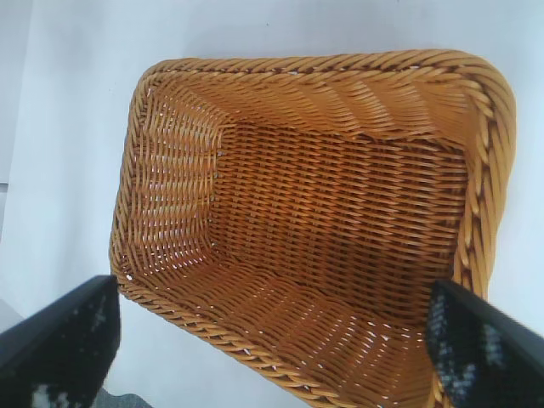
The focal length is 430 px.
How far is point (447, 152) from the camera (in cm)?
28.0
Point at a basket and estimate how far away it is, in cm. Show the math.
Position in the image: (323, 64)
Opposite edges: (283, 388), (334, 55)
Size in the image = √((334 - 283)² + (388 - 55)²) = 337 px
True size ≈ 18.6 cm
Depth = focal length · true size / size in the image = 430 · 18.6 / 337 = 23.7 cm
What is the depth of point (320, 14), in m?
0.347
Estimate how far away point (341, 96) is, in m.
0.263
